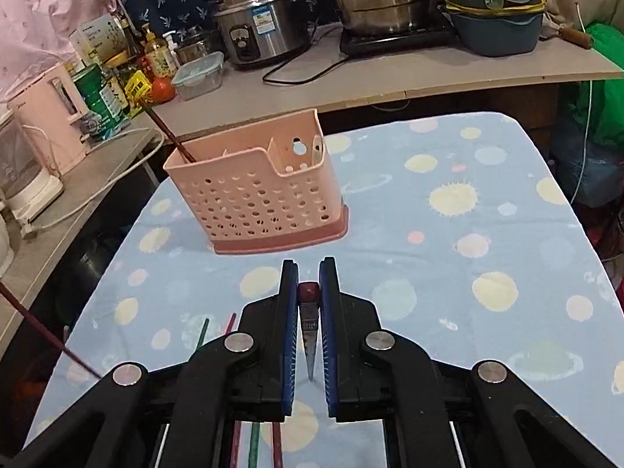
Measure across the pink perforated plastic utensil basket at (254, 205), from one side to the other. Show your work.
Actual size ≈ 15.9 cm
Edges: (238, 127), (274, 251)
Apparent size = √((274 - 238)² + (251 - 127)²) = 129 px
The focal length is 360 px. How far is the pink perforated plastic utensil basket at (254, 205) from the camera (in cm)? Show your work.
Distance = focal length · actual size / apparent size = 360 · 15.9 / 129 = 44.4 cm
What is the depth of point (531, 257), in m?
0.317
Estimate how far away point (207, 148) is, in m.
0.442
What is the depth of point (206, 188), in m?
0.403
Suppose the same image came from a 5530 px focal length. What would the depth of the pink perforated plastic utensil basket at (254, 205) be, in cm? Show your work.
Distance = focal length · actual size / apparent size = 5530 · 15.9 / 129 = 681.6 cm
